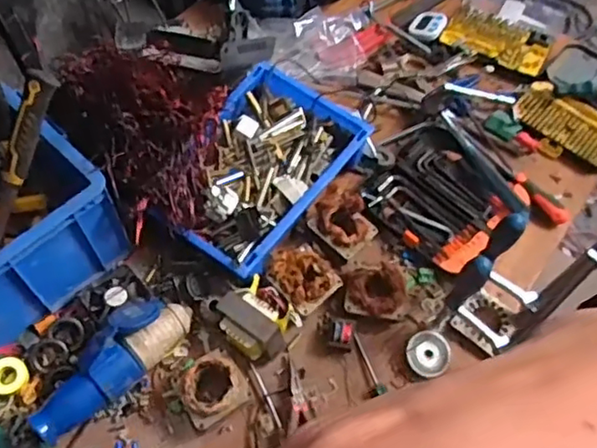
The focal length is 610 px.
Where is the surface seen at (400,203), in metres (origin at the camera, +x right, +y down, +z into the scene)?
(0.159, -0.032, 0.951)

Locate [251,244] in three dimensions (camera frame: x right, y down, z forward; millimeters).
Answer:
(-64, 28, 825)

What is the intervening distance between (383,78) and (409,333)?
0.469m

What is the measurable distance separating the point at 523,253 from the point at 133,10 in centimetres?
115.6

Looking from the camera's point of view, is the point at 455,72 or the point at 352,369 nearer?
the point at 352,369

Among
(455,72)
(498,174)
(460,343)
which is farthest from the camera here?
(455,72)

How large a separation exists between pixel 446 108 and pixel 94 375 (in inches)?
27.28

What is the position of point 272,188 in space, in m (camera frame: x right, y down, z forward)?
(-0.036, -0.051, 0.875)

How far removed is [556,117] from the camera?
3.436 feet

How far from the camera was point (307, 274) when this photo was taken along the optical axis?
851 millimetres

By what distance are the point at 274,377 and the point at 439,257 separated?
0.299 m

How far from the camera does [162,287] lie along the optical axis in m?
0.891

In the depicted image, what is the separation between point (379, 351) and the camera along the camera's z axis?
84.8 cm

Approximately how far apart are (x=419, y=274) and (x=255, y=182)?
275mm

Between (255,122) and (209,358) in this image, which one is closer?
(209,358)

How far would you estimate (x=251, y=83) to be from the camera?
0.964 metres

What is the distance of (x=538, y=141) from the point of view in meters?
1.013

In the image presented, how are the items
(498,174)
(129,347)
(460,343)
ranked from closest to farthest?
(129,347) → (460,343) → (498,174)

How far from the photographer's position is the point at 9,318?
796mm

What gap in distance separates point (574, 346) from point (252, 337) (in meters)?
0.661

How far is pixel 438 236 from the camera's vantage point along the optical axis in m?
0.921

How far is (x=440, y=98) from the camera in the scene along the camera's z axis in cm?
104.4
